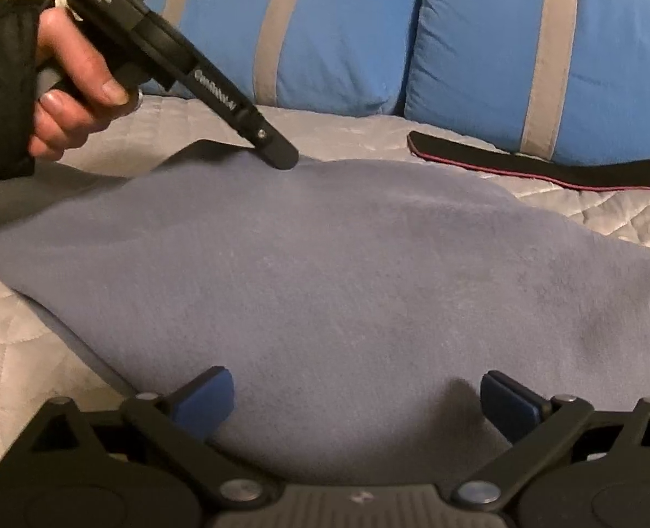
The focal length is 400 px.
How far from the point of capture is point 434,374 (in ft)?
0.46

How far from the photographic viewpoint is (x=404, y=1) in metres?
0.48

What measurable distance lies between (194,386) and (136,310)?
8.2 cm

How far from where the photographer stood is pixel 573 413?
0.241ft

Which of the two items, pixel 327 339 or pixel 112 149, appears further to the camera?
pixel 112 149

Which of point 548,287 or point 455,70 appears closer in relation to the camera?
point 548,287

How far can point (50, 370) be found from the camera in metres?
0.16

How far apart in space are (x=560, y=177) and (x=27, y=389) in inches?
19.30

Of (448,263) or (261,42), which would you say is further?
(261,42)

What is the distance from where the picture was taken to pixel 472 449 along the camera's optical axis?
0.376ft

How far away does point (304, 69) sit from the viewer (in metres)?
0.53

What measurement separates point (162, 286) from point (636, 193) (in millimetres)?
450

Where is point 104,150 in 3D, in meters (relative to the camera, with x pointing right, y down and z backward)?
(-0.281, -0.144, -0.445)

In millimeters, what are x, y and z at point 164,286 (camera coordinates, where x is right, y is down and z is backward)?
(-77, 10, -184)

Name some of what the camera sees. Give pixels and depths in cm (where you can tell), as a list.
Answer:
- grey-blue fleece garment [361,278]: 17.7 cm
- quilted bed cover [6,343]

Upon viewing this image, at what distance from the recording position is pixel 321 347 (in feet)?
0.52

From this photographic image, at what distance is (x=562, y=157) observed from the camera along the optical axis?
1.406 feet

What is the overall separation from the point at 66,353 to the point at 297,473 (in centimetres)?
13.1
